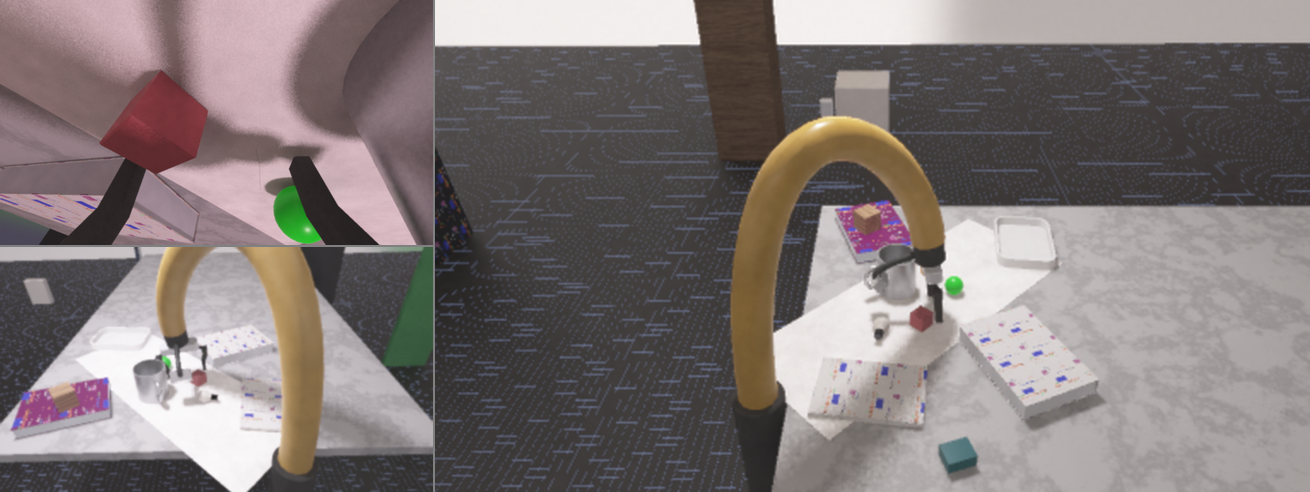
Need the farther of the book seen at <85, 190> and the block seen at <158, 127> from the camera.
[A] the book
[B] the block
Answer:
[A]
Which one is farther, camera-wise: the ball seen at <294, 217> or the spot at pixel <191, 95>?
[A] the spot at pixel <191, 95>
[B] the ball seen at <294, 217>
Answer:
[B]
Need depth of the spot at pixel <33, 164> from the camera.
[A] 339 millimetres
[B] 560 millimetres
[C] 205 millimetres
Answer:
[C]
Guess how far the spot at pixel <92, 140> is from the lens.
[A] 69 millimetres
[B] 149 millimetres
Answer:
[B]
what's the real distance the book seen at <85, 190> to the ball seen at <294, 217>
[A] 163 millimetres
[B] 602 millimetres
[C] 314 millimetres
Answer:
[A]
How much distance separates the camera from the spot at pixel <56, 176>?
[A] 1587 millimetres
[B] 176 millimetres
[C] 366 millimetres
[D] 762 millimetres
Answer:
[B]
